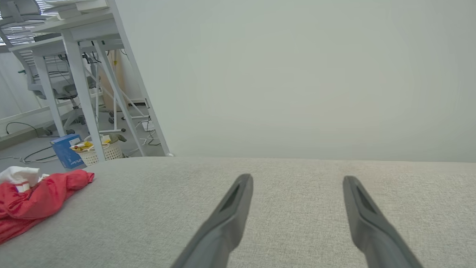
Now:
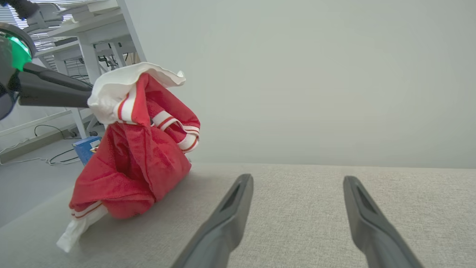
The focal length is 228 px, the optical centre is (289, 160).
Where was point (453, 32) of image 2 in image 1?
[414, 44]
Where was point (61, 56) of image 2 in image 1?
[40, 52]
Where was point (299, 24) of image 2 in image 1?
[282, 32]
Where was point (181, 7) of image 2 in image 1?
[171, 11]
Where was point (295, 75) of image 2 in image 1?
[279, 78]
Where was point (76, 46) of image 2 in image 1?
[58, 42]
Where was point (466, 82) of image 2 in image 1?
[425, 87]
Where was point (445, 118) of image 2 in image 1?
[408, 118]
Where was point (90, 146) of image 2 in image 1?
[69, 143]
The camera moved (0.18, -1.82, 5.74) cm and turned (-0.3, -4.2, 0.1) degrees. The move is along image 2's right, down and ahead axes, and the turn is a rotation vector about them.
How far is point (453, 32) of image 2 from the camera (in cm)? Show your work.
Same point in image 1: (414, 44)
Lens distortion: too large to triangulate
Depth ≈ 43.2 cm
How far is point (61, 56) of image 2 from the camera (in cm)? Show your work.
Same point in image 1: (40, 52)
Lens distortion: too large to triangulate
Depth ≈ 127.7 cm
